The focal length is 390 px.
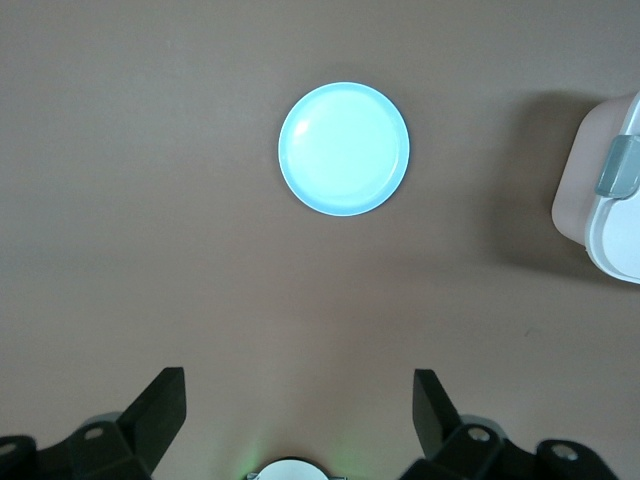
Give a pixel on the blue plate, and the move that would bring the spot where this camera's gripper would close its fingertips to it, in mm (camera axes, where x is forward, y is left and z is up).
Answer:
(345,148), offset (398, -43, 201)

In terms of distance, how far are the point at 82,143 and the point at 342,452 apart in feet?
2.21

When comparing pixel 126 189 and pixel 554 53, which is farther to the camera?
pixel 126 189

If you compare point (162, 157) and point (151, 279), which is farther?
point (151, 279)

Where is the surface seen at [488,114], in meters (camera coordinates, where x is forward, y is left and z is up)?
(0.546, -0.234, 0.184)

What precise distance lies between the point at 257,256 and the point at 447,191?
1.008 feet

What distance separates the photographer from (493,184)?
569 millimetres

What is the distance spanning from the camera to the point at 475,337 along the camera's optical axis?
0.63 m

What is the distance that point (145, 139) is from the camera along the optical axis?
58.1 centimetres

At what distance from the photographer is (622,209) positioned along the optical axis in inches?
16.40

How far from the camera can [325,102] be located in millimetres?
546

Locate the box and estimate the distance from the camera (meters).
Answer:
(610, 194), 0.412 meters

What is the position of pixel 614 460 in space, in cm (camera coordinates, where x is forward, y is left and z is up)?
(66.7, -50.3, -37.4)

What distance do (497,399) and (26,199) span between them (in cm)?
84.0

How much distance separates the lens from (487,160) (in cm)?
56.1

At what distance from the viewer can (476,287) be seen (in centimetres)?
60.7

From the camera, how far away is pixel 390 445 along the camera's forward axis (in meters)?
0.69

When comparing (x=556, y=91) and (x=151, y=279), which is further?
(x=151, y=279)

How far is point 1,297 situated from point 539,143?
898 mm
